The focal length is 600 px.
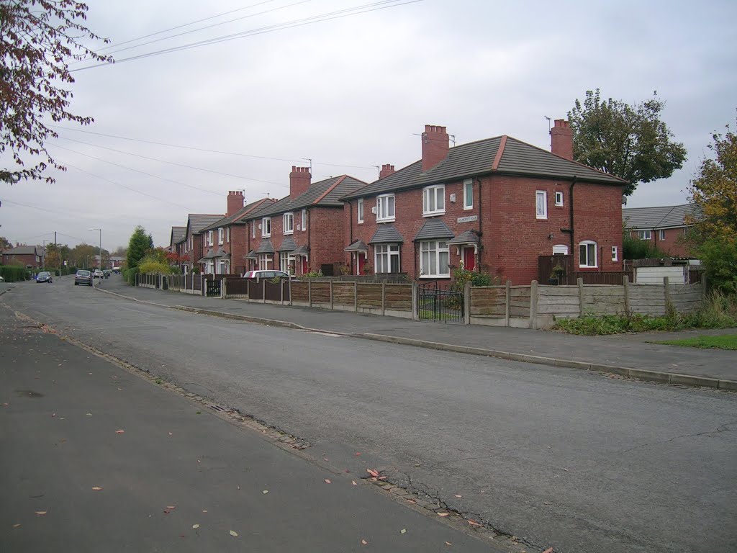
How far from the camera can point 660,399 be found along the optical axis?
930cm

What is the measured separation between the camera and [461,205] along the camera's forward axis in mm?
31219

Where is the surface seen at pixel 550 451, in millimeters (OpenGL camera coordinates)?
(1963, -1886, -6449)

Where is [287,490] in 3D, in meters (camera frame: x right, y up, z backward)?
(-0.71, -1.87, -5.25)

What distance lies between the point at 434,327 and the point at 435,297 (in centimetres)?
335

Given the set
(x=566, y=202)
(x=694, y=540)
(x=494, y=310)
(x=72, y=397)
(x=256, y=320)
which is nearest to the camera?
(x=694, y=540)

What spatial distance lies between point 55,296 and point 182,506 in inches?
1727

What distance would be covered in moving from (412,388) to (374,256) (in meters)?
27.7

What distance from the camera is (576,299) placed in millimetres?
18656

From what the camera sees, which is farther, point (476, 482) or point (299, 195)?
point (299, 195)

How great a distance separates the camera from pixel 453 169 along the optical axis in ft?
106

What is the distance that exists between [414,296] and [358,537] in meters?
18.5

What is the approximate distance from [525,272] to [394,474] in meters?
25.1

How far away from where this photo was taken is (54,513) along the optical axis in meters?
4.59

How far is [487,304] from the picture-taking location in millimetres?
20016

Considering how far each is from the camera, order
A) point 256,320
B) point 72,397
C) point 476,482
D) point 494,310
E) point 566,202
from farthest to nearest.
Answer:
point 566,202 > point 256,320 > point 494,310 > point 72,397 > point 476,482

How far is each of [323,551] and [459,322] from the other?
17376 millimetres

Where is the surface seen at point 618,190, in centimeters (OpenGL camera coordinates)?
(1386, 477, -3322)

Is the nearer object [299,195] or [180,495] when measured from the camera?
[180,495]

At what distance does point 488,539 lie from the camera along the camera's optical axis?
4.43 m

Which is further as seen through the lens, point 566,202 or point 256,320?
point 566,202

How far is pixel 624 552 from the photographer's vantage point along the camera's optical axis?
4199 millimetres

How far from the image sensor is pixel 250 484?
17.6ft
